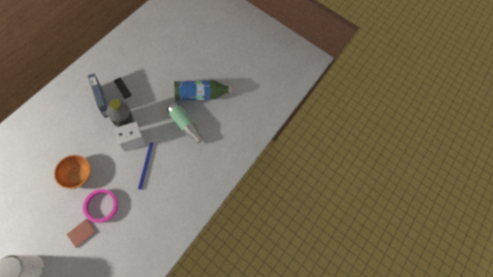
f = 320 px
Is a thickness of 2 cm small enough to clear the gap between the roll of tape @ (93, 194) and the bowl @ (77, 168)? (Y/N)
Y.

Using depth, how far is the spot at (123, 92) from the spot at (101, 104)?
12 cm.

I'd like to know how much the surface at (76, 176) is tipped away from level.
1°.

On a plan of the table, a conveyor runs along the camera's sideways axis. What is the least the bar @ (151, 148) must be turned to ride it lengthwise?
83°.

